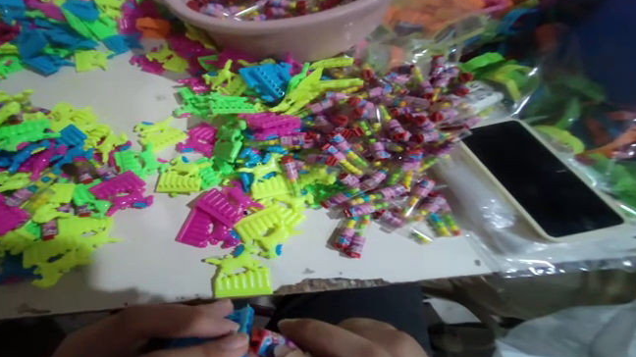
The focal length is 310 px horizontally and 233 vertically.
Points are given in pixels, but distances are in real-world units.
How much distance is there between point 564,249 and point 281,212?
27.3cm

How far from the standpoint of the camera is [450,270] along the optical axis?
362mm

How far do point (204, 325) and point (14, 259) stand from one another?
11.42 inches

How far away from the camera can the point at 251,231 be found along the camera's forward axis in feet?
1.060

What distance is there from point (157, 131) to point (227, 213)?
180 mm

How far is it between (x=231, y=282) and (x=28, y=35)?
0.552 m

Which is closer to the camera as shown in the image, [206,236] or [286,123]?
[206,236]

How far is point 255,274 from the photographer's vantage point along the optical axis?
305mm

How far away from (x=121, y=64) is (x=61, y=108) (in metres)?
0.140

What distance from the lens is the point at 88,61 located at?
15.88 inches

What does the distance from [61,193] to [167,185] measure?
0.374 feet

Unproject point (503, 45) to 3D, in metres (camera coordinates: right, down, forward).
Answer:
(0.223, -0.227, 0.476)

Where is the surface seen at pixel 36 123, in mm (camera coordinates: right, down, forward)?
(-294, -79, 258)

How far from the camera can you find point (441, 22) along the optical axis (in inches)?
20.46

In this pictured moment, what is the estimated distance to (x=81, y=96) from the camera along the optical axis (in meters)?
0.373

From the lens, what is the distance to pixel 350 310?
0.411m

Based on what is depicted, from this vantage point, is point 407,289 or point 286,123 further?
point 407,289

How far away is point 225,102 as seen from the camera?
36.0cm

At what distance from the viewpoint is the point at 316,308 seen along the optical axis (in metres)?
0.414

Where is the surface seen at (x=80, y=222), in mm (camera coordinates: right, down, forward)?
(-252, 64, 277)
